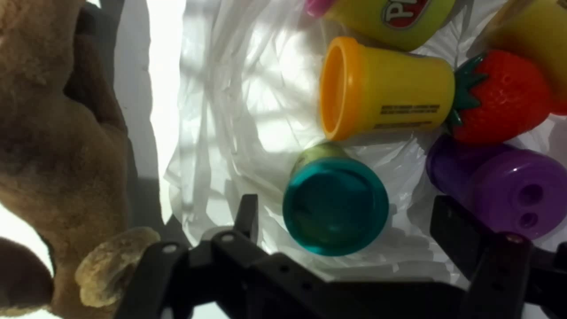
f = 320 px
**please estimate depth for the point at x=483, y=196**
15.2 centimeters.

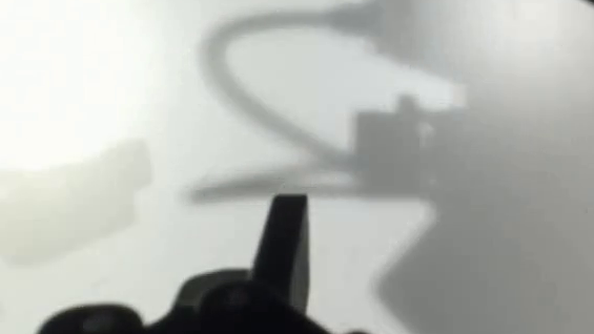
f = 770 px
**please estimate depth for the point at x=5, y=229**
42.8 centimeters.

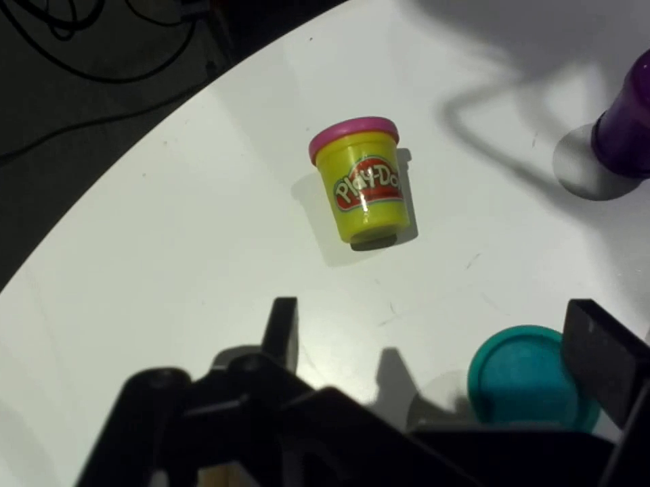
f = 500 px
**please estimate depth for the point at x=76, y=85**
130.9 centimeters.

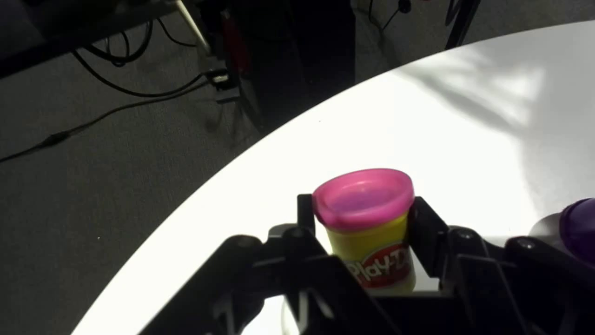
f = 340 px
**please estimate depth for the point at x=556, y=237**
23.2 centimeters.

